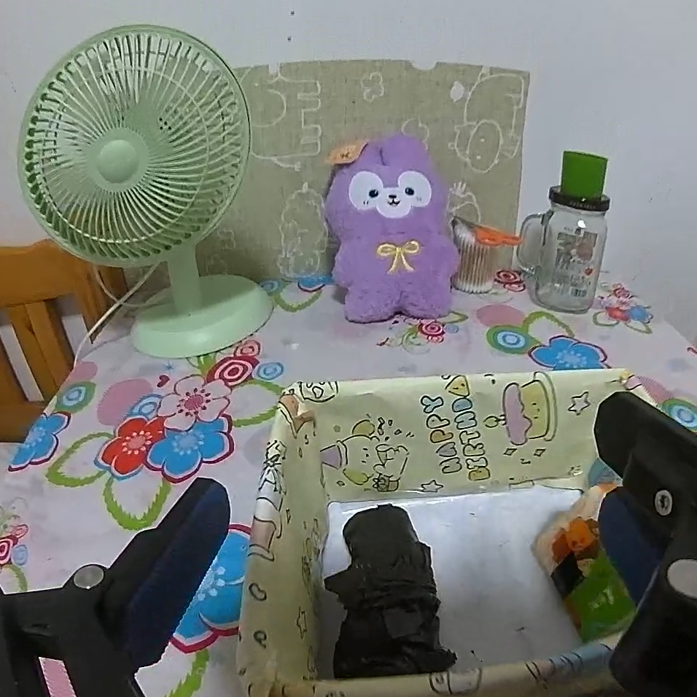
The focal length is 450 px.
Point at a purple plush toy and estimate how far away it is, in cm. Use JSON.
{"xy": [392, 239], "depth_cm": 45.2}
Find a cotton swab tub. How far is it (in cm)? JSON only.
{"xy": [475, 261], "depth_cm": 52.4}
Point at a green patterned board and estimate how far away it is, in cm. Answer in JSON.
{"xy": [410, 98], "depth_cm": 48.5}
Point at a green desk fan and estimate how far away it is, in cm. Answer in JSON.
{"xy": [137, 152], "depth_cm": 27.1}
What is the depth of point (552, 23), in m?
0.44
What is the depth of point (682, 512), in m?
0.06
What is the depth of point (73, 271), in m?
0.47
